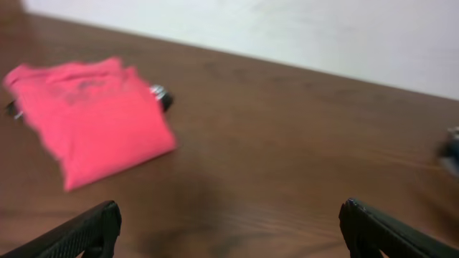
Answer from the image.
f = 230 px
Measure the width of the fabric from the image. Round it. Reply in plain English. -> Close to 0.19 m.
